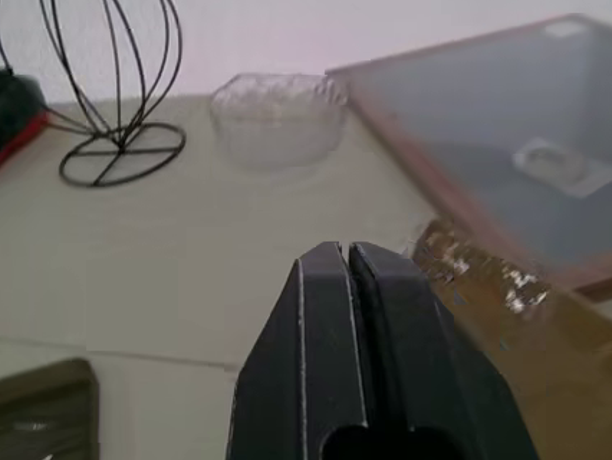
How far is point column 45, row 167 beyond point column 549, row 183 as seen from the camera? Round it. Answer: 7 inches
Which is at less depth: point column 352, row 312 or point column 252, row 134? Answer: point column 352, row 312
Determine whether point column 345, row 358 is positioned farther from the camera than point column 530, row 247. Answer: no
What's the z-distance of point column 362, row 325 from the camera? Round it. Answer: 3 inches
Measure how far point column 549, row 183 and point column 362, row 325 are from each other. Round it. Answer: 14 inches
